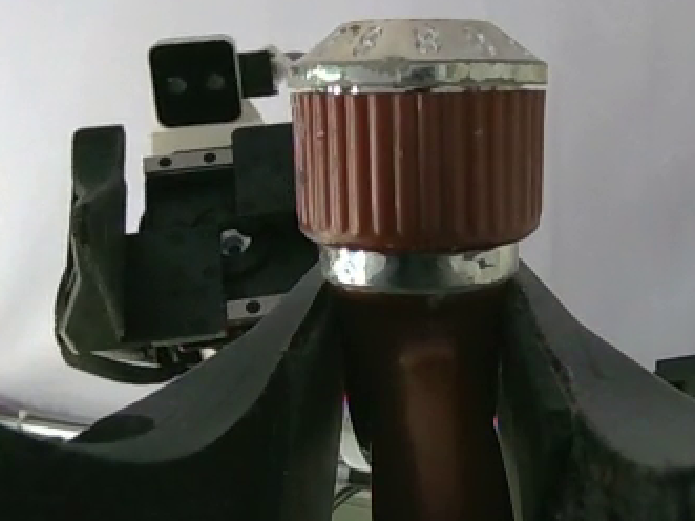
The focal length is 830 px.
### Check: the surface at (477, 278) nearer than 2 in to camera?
Nope.

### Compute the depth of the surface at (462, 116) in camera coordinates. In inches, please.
Approximately 4.1 in.

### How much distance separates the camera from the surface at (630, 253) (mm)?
Approximately 772 mm.

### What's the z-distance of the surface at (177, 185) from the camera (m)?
Approximately 0.382 m.

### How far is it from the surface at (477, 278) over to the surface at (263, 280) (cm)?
Approximately 24.8 cm.

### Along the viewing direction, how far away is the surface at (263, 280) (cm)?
Approximately 35.6 cm.

